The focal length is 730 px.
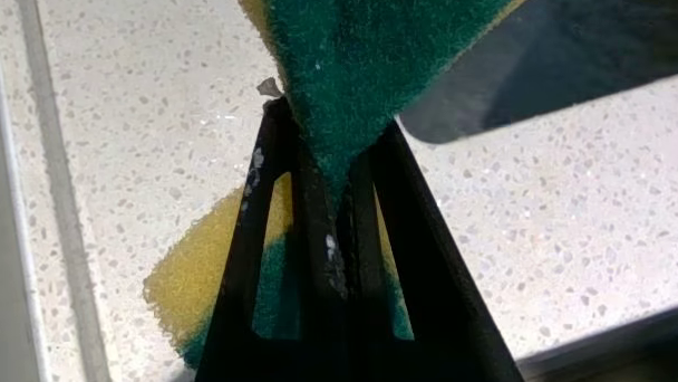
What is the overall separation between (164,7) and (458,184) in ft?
0.585

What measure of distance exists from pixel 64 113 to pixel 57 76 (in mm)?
22

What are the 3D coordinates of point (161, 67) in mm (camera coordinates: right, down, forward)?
(-91, -63, 360)

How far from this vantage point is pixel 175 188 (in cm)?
33.9

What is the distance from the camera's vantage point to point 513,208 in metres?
0.334

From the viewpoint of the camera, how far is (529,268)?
324 millimetres

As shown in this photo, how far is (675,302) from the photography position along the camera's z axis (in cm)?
32.2

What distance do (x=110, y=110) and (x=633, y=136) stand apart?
250mm

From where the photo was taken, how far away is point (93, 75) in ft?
1.161

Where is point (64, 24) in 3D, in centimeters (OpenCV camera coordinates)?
(-14.5, -8.8, 36.3)

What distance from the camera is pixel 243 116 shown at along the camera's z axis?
353 mm

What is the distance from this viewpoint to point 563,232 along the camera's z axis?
33.1 centimetres

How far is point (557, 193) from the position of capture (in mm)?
337

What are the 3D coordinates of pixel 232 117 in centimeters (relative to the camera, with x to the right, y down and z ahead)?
(-5.3, -3.6, 35.4)

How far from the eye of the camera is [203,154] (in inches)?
13.61
